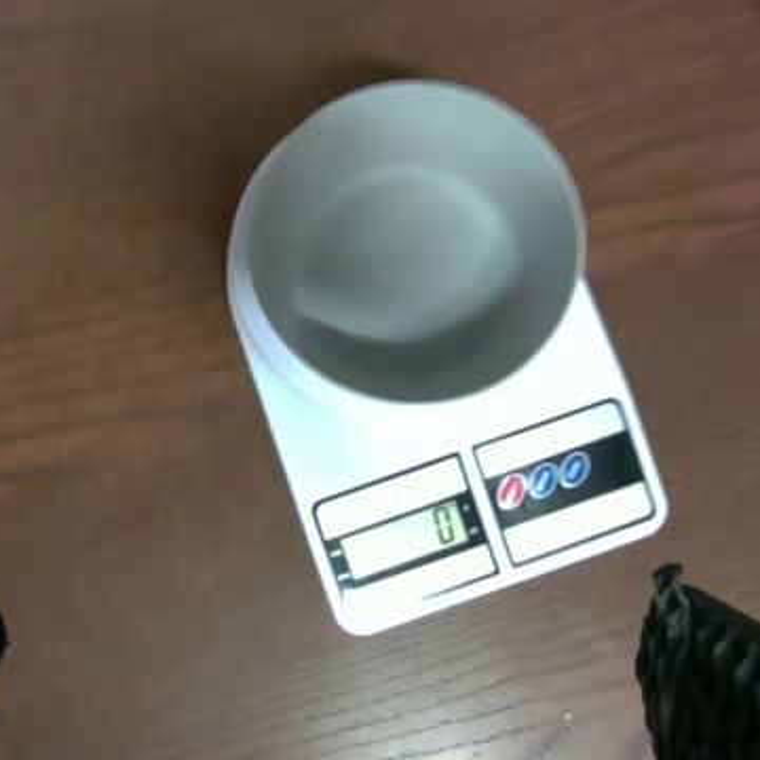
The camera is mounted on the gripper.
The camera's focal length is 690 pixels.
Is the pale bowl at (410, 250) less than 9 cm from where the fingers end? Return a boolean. False
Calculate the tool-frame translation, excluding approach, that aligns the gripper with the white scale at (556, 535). Right by 9.9 cm, then down by 11.7 cm
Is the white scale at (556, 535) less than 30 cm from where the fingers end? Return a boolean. True
